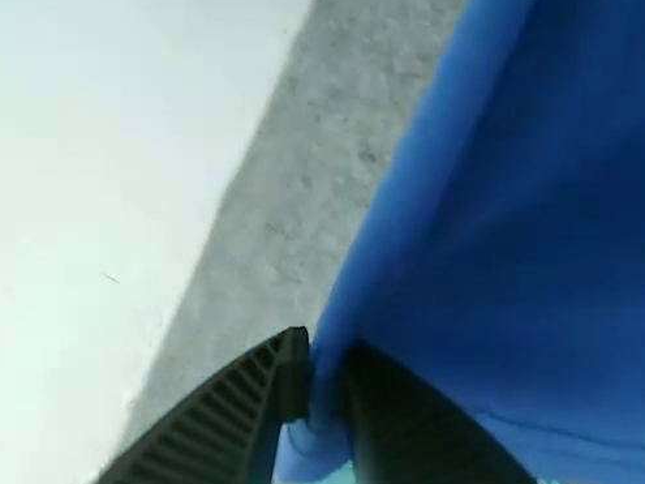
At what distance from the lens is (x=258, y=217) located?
368 millimetres

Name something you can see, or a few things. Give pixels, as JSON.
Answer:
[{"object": "blue shirt", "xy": [558, 230]}]

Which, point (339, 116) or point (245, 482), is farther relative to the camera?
point (339, 116)

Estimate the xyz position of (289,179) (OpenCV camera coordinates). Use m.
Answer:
(-0.019, -0.037, 0.350)

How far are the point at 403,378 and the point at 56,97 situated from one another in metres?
0.254

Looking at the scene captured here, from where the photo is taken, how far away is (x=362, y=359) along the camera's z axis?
0.126 m

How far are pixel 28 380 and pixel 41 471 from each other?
0.380 feet

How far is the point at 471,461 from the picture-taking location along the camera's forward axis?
0.089 metres

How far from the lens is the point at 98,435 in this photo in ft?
1.616

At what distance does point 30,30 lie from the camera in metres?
0.271

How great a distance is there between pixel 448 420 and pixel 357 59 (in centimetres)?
25.3

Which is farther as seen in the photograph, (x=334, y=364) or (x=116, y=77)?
(x=116, y=77)

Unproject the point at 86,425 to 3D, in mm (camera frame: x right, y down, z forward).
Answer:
(-187, 146, 476)

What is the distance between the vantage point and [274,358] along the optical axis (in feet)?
0.401

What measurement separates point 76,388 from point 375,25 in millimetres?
330

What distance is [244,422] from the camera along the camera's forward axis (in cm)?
10.2

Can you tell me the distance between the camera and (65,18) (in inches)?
10.92

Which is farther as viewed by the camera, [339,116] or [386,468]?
[339,116]
